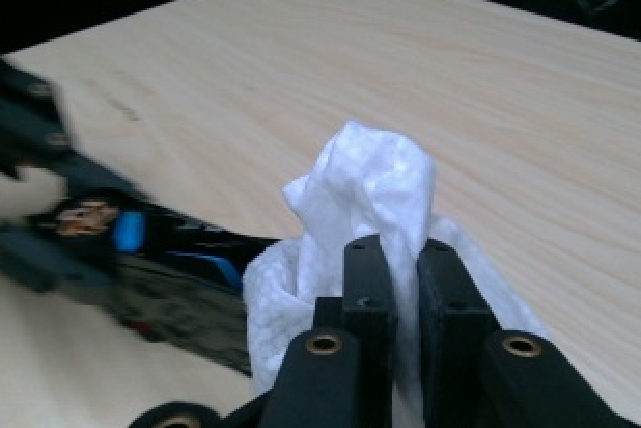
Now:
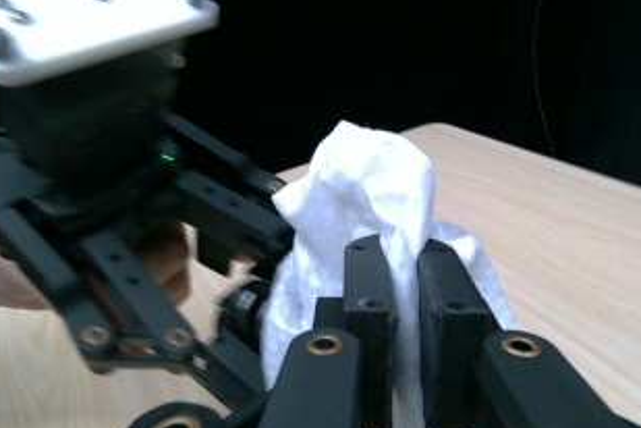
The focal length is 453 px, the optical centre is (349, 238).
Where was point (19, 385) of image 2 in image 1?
out of view
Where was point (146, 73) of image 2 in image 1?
moved
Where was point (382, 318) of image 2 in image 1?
on the gripper
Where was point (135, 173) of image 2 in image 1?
out of view
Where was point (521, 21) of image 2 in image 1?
out of view
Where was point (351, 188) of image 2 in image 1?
moved
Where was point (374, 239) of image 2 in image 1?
moved
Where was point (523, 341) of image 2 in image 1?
on the gripper
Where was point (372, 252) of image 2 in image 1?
moved
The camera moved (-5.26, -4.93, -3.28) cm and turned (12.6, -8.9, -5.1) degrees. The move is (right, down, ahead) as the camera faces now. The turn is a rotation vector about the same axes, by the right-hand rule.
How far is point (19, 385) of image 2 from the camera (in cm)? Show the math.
Same point in image 1: out of view, so can't triangulate
Estimated depth: about 30.0 cm
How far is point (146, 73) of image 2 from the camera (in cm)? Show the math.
Same point in image 1: it moved, so can't triangulate
Estimated depth: about 12.5 cm
